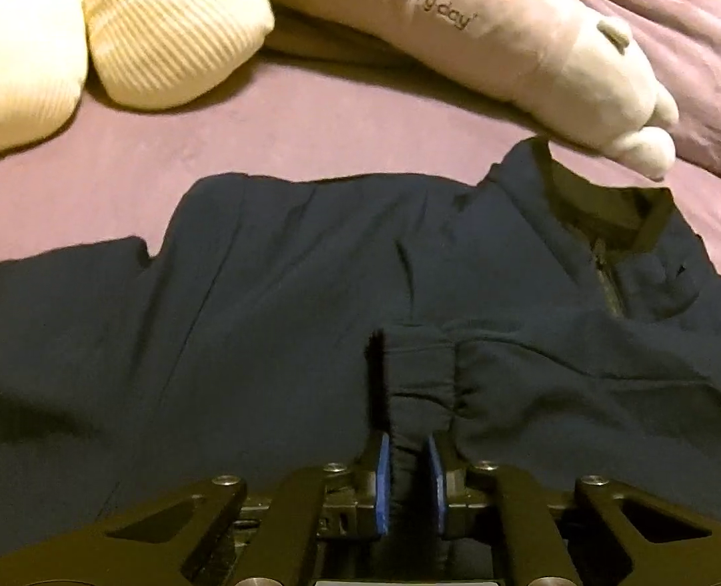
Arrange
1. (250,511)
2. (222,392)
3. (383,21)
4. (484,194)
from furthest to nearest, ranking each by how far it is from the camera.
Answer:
(383,21)
(484,194)
(222,392)
(250,511)

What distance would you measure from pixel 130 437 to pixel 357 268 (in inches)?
4.47

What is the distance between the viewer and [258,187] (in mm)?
229

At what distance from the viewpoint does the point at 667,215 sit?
32.8 cm

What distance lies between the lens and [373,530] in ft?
0.328

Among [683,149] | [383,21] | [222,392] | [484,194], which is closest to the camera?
[222,392]

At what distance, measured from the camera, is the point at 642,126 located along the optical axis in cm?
42.1

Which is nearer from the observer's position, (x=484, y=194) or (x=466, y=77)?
(x=484, y=194)

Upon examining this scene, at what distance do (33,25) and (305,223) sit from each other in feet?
0.933

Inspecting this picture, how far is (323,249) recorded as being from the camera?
21.0 cm

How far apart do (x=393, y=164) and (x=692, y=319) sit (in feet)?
0.737

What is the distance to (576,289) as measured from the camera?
0.806 ft

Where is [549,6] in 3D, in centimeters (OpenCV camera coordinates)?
(16.3, -26.4, 37.6)

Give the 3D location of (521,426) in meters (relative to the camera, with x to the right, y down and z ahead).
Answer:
(0.054, 0.045, 0.158)

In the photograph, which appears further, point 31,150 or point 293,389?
point 31,150

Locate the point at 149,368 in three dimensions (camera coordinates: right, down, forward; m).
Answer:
(-0.071, 0.024, 0.156)

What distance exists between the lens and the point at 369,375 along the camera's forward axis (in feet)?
0.549

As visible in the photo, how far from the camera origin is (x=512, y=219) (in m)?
0.254

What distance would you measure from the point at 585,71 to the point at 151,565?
18.42 inches

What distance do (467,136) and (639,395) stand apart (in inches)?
11.10

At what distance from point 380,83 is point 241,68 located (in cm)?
12.7

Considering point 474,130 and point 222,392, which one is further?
point 474,130

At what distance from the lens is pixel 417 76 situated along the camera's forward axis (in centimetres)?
46.0
